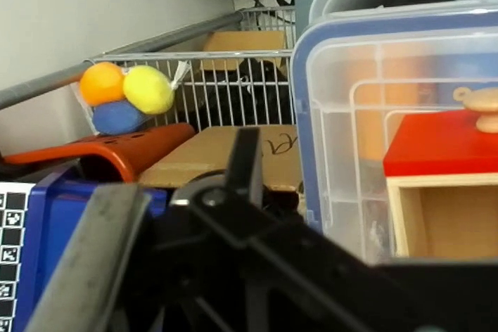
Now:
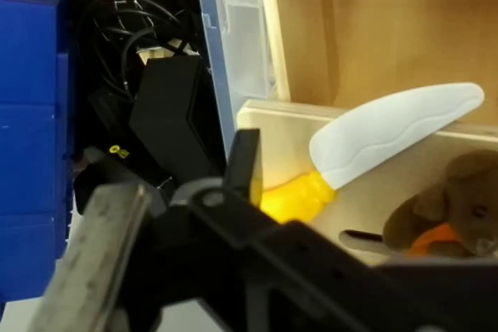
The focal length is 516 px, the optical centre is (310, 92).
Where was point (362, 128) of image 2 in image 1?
hidden
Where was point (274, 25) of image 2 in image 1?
[397, 219]
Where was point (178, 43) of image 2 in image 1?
hidden
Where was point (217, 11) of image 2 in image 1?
[320, 207]
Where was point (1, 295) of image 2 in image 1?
out of view
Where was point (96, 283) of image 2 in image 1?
on the gripper
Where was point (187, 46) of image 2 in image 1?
hidden
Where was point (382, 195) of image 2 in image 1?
out of view
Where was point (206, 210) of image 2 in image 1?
on the gripper
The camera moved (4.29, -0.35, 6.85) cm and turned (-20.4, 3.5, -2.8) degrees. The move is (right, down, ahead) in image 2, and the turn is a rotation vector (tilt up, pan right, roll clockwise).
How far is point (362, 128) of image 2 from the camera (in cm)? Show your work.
Match in image 1: hidden, so can't triangulate
Estimated depth ≈ 21.0 cm
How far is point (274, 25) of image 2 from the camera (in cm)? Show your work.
Match in image 1: (397, 219)
Lens distortion: small
Corrected for the turn = (397, 219) rotated by (20.4, -3.5, 2.8) degrees = (361, 35)
Parallax in x = 361 − 274 = 87 px
Pixels from centre = 361 − 310 = 51 px
Depth = (focal length × move right − pixels from centre × move ahead) ÷ parallax = (516 × 4.29 − 51 × 6.85) ÷ 87 = (2213.64 − 349.35) ÷ 87 = 1864.29 ÷ 87 = 21.4 cm
